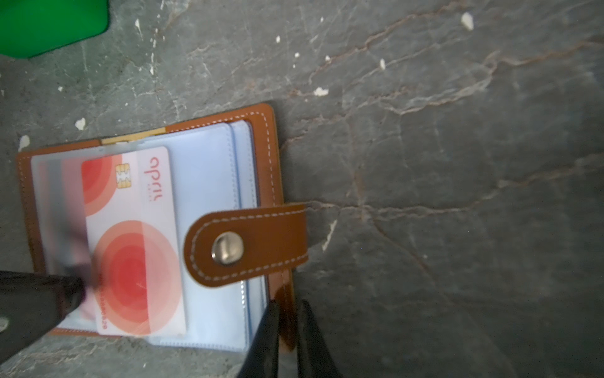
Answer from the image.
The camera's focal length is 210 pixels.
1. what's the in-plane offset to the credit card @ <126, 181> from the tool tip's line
I'd say 78 millimeters to the left and 44 millimeters up.
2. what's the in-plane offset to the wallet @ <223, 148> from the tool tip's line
I'd say 27 millimeters to the left and 61 millimeters up.
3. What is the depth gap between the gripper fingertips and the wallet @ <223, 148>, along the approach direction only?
29 millimeters more.
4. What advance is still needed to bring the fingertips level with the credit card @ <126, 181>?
Close to 34 millimeters.
